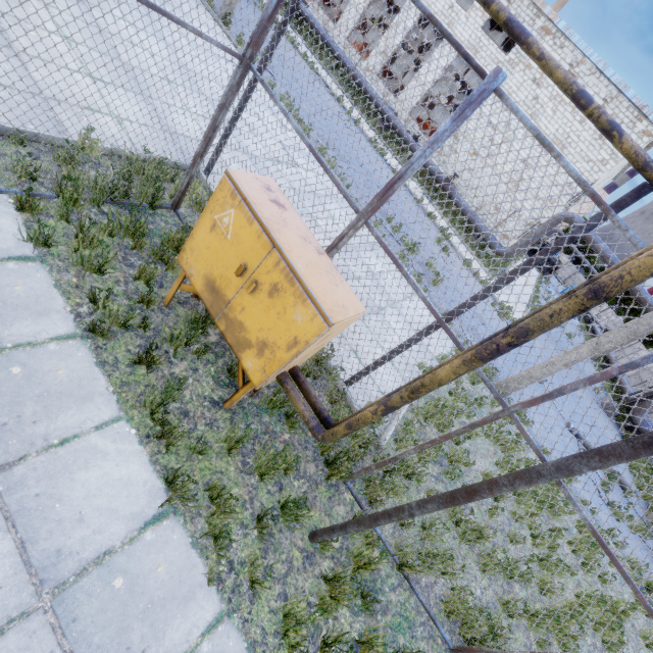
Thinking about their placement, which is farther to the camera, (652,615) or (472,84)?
(472,84)

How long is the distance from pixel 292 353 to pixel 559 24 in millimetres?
29901

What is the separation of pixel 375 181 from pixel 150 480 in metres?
14.9

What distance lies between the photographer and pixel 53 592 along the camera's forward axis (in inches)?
92.3

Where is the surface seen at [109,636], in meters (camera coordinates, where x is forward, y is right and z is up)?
(2.40, -1.59, -2.28)

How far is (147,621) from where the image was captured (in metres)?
2.56

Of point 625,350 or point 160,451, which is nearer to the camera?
point 160,451

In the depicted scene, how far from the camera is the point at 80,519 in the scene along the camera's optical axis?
2637 mm

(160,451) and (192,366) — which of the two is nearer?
(160,451)

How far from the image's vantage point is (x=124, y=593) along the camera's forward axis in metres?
2.57

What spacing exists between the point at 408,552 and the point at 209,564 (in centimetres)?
251

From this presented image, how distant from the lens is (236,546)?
128 inches

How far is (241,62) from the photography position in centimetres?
391

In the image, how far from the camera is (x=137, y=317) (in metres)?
3.90

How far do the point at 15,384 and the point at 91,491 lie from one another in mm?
1144

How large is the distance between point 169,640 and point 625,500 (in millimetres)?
16915

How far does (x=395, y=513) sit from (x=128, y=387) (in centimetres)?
294

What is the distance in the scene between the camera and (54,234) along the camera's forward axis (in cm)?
381

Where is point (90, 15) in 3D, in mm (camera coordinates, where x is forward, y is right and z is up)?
(6945, -5024, 6609)

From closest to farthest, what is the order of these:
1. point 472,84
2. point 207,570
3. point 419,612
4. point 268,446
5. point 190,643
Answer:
1. point 190,643
2. point 207,570
3. point 268,446
4. point 419,612
5. point 472,84

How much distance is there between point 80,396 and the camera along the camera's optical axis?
3.10m

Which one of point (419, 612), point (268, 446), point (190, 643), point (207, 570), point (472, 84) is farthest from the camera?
point (472, 84)

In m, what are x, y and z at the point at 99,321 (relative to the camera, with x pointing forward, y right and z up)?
(3.33, -2.32, 0.05)
